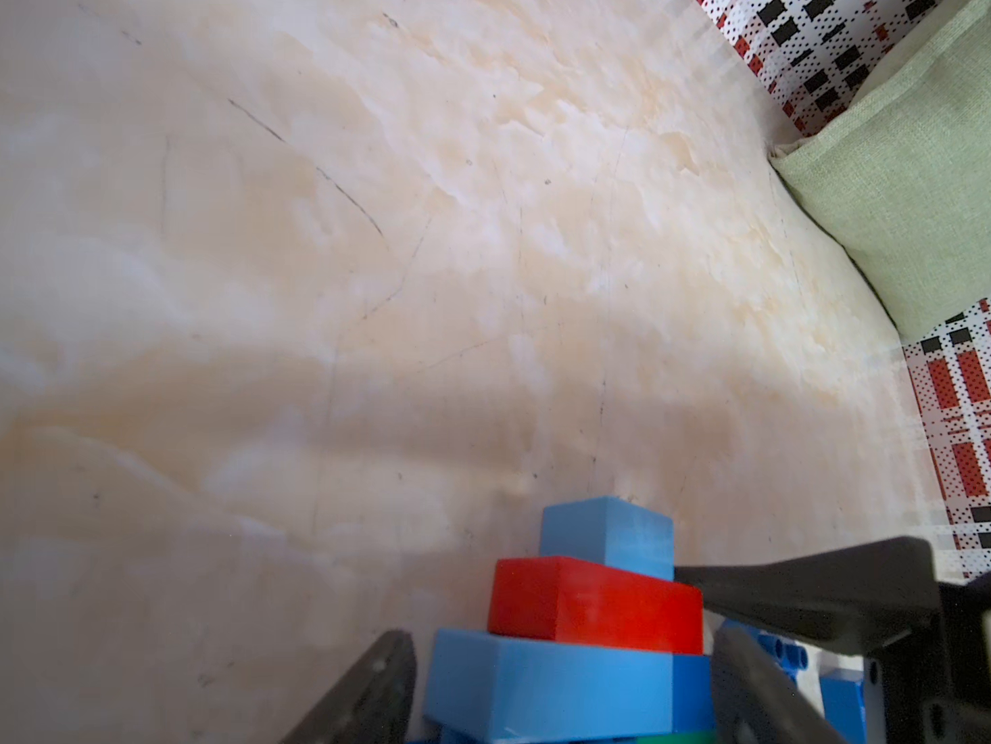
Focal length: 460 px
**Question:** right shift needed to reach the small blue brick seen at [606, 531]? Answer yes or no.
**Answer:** yes

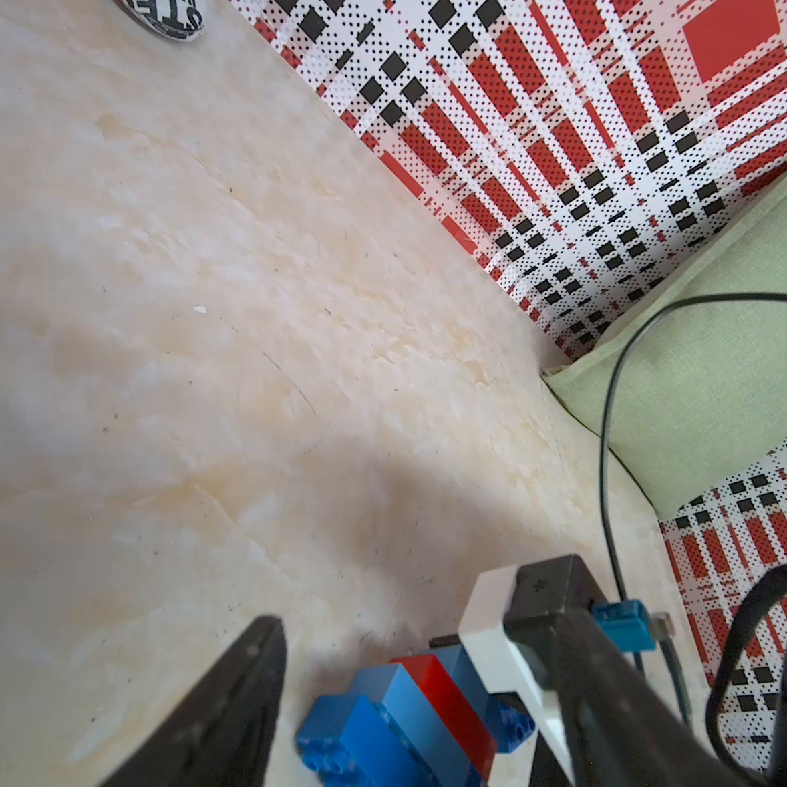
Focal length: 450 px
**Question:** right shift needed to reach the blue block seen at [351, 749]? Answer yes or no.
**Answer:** no

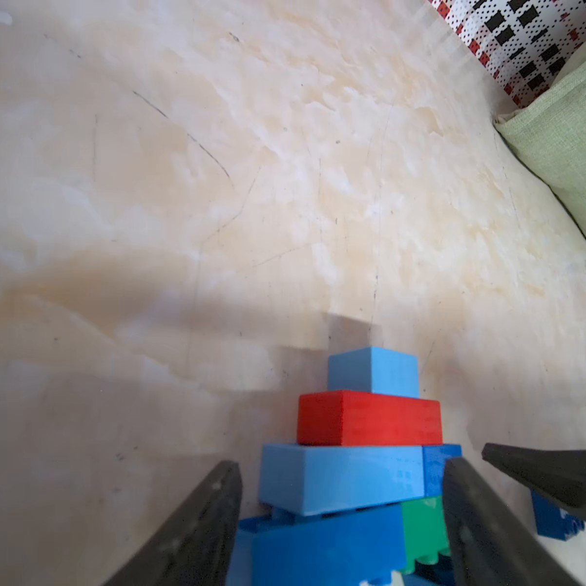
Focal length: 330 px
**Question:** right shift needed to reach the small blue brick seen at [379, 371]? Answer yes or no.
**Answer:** yes

